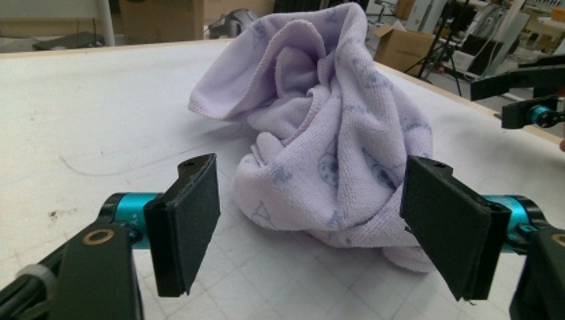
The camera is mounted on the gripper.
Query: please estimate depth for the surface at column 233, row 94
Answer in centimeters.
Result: 23.1 cm
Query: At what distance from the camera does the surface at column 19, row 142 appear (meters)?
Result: 0.199 m
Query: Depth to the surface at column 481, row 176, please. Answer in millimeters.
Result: 273 mm
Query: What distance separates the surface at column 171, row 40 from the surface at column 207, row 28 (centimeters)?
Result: 44.1 cm
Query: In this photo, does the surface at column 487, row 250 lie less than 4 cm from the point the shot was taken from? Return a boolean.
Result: false
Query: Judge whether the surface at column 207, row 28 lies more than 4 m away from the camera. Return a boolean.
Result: false
